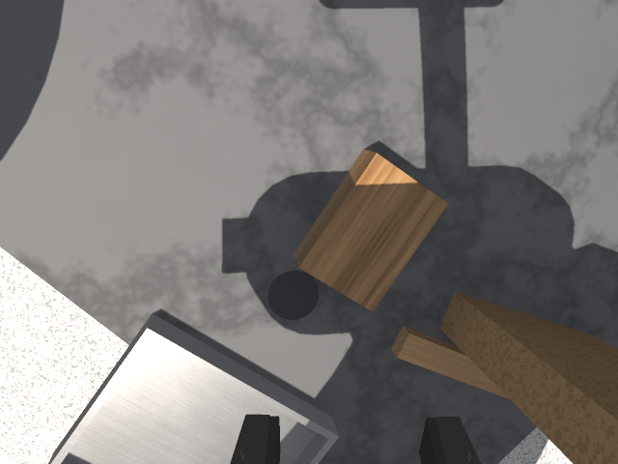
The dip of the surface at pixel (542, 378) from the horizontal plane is 90 deg.
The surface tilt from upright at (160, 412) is 90 deg.
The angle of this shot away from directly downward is 17 deg.
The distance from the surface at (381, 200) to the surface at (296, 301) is 0.06 m.
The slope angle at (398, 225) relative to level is 0 deg.
